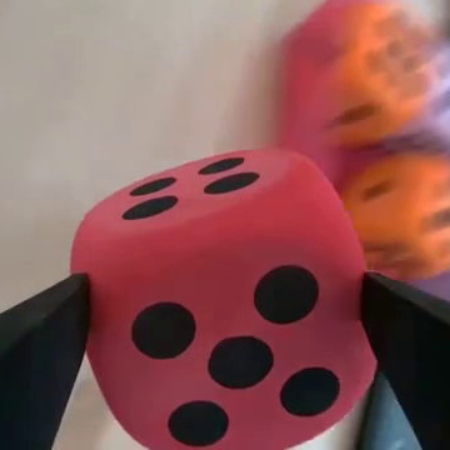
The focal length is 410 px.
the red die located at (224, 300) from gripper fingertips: 1cm
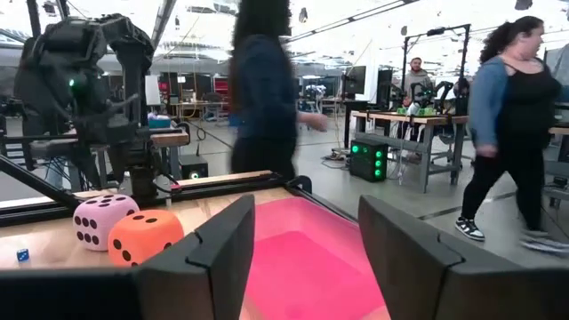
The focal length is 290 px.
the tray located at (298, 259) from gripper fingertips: 39cm
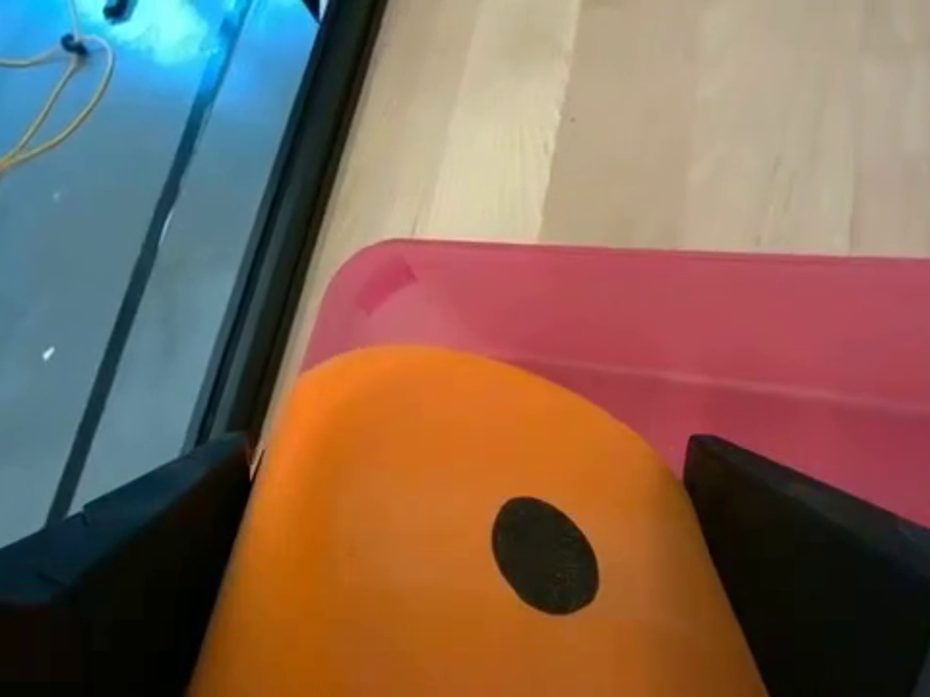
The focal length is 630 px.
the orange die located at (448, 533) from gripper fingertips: 3cm
